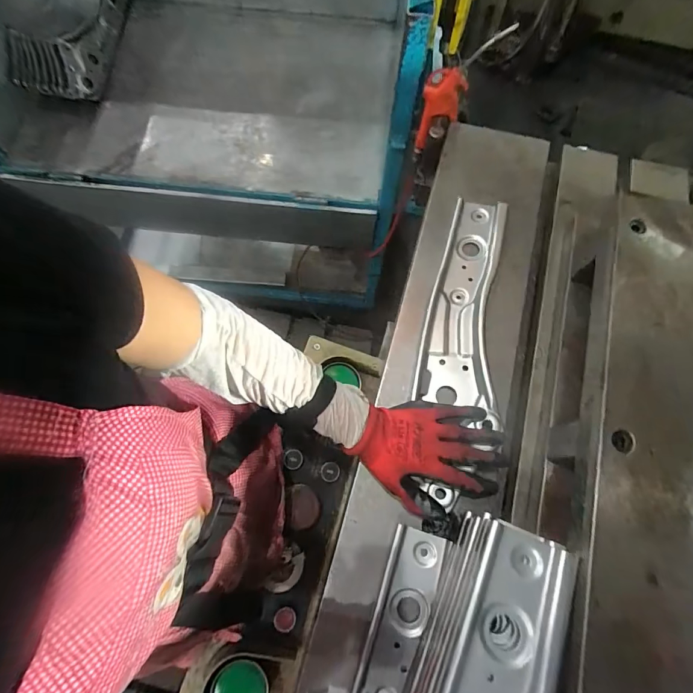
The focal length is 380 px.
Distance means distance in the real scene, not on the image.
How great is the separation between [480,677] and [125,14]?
164.5cm

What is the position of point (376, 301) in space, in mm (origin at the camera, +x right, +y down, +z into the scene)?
(112, -169, 1431)

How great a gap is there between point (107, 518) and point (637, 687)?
1.334 ft

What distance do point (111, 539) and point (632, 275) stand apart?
507 mm

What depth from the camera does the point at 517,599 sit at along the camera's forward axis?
331 millimetres

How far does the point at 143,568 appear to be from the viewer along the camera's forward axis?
0.216 m

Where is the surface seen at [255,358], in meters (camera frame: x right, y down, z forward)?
(-0.093, 0.013, 0.387)

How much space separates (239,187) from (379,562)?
86.3 cm

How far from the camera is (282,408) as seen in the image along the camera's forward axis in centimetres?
41.5

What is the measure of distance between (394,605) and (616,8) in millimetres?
2735

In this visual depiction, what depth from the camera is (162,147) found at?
3.191ft

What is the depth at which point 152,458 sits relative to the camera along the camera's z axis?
0.757 ft

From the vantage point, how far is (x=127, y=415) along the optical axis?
8.75 inches

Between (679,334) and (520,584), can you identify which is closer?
(520,584)

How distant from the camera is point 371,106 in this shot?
3.333 ft

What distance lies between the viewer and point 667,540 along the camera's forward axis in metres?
0.329

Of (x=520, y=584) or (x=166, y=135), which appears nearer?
(x=520, y=584)

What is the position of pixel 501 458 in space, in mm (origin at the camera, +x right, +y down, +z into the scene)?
(178, 130, 438)

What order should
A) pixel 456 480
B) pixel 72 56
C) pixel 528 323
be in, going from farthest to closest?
pixel 72 56, pixel 528 323, pixel 456 480

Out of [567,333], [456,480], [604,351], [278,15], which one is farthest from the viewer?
[278,15]

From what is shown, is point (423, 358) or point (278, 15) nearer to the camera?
point (423, 358)

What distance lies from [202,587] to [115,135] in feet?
3.507

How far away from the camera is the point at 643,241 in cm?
41.7
